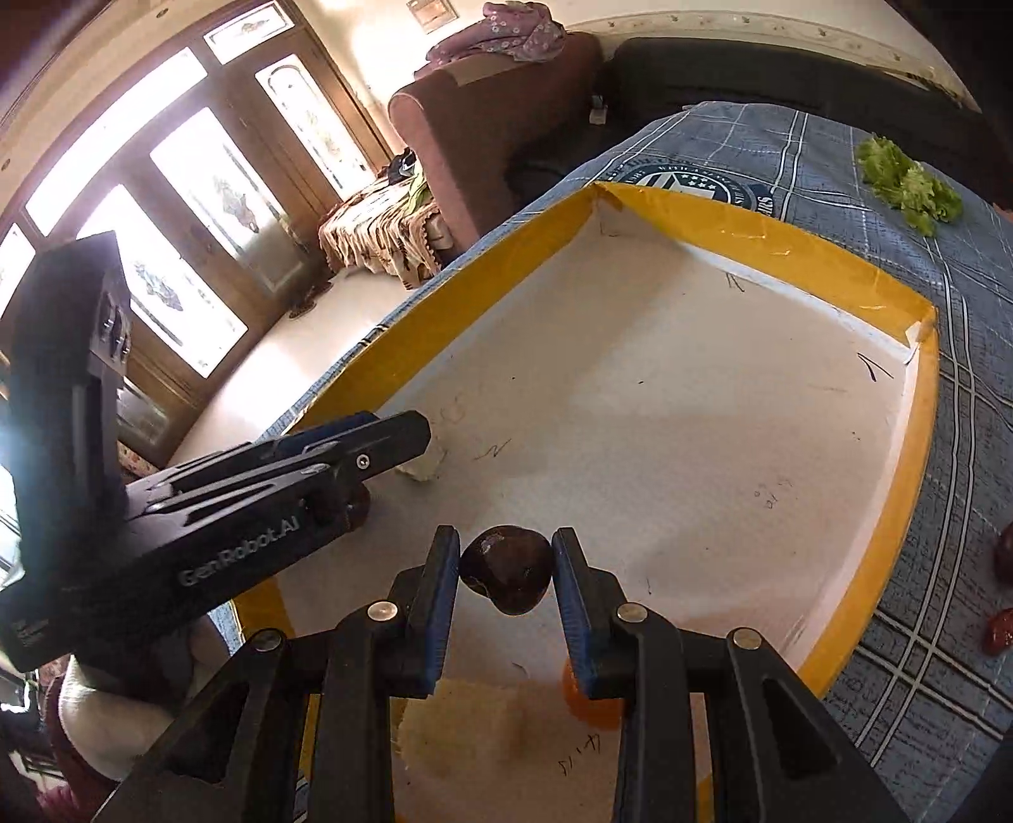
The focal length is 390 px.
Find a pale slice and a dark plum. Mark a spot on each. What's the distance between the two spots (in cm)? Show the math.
Pale slice: at (463, 722), depth ≈ 9.5 cm
Dark plum: at (506, 576), depth ≈ 10.5 cm
Difference across the image ≈ 4.9 cm
Depth difference = 10.5 - 9.5 = 1.0 cm
Distance = √(difference across the image² + depth difference²) = √(4.9² + 1.0²) = 5.0 cm
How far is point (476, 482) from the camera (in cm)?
17.4
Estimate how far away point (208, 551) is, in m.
0.063
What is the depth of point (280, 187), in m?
2.026
